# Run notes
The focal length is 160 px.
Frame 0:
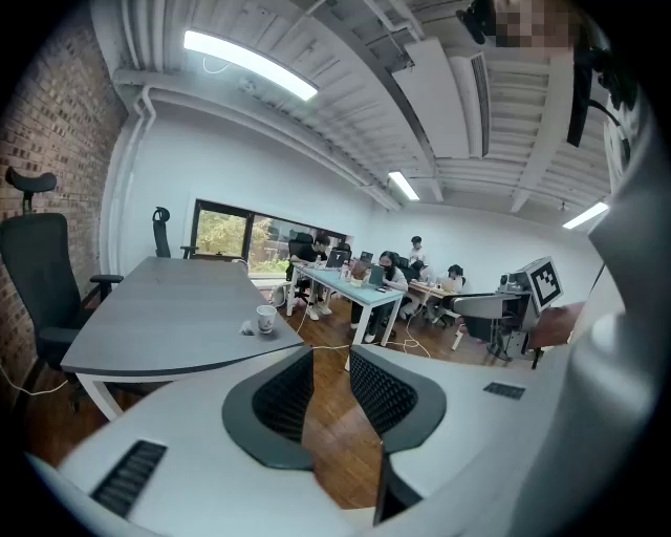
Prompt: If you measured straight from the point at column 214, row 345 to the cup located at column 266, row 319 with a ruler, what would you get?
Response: It comes to 0.19 m.

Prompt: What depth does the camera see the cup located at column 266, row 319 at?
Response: Looks like 0.51 m.

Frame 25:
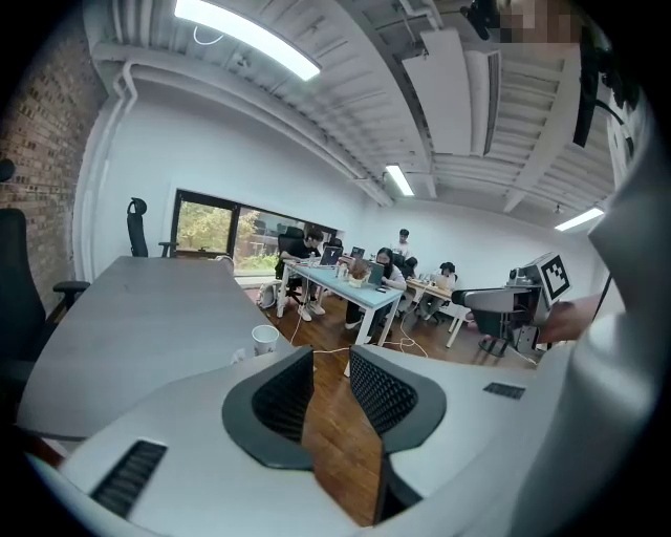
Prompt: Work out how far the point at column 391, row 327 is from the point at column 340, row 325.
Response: About 0.88 m.

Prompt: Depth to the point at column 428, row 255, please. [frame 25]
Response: I'd say 3.59 m.

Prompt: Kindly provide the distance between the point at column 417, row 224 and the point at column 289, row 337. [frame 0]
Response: Around 4.35 m, point to point.

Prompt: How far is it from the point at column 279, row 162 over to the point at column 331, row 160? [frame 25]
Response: They're about 0.86 m apart.

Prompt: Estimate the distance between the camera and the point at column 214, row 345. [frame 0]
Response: That's 0.40 m.

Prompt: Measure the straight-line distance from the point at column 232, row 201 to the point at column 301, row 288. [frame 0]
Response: My estimate is 1.71 m.

